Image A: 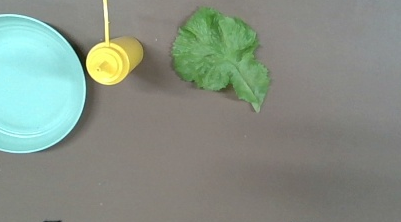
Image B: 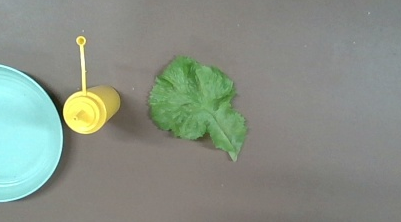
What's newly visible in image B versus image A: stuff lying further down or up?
Up
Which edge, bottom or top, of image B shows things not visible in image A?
Top
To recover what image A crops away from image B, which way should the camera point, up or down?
Up
